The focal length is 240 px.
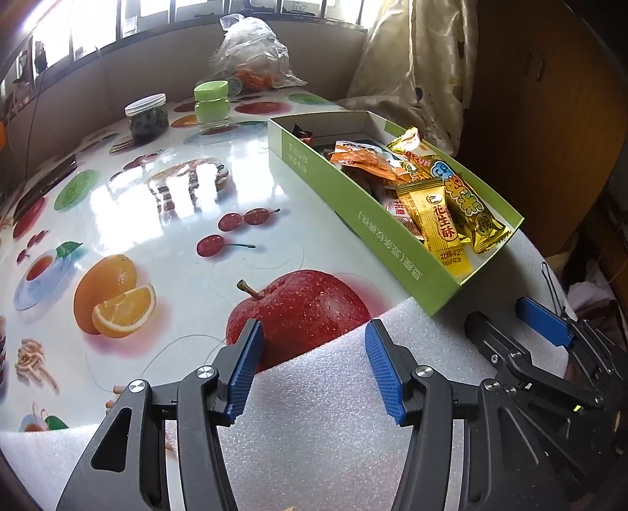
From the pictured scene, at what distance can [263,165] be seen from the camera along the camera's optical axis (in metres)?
0.224

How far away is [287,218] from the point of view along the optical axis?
7.09 inches

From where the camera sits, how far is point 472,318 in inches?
4.82

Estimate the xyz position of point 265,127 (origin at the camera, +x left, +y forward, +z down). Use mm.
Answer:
(63, 290, -188)

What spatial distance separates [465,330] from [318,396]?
101 mm

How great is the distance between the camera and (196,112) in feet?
0.886

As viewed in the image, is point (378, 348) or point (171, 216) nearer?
point (378, 348)

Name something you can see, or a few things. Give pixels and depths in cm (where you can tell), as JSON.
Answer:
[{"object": "green-lidded jar", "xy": [212, 104], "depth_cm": 26.4}, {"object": "white foam sheet", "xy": [334, 425], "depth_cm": 9.5}, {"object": "glossy fruit-print cloth", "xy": [177, 244], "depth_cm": 15.5}, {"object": "dark-filled jar", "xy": [147, 118], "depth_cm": 25.0}, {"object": "clear plastic bag", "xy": [251, 51]}, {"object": "green cardboard box", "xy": [397, 252], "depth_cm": 14.0}]

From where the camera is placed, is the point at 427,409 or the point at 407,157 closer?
the point at 427,409

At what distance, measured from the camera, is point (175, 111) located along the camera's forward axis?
349mm

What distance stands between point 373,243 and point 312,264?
0.143ft

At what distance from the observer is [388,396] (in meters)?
0.076

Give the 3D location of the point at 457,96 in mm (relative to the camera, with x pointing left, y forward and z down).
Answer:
(-396, 450, -457)

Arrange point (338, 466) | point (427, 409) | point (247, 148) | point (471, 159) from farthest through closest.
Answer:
point (471, 159) > point (247, 148) > point (338, 466) > point (427, 409)

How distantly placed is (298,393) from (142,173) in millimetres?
268

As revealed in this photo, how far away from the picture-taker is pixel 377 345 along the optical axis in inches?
3.82

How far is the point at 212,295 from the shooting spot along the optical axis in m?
0.135

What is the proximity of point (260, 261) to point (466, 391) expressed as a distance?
134mm
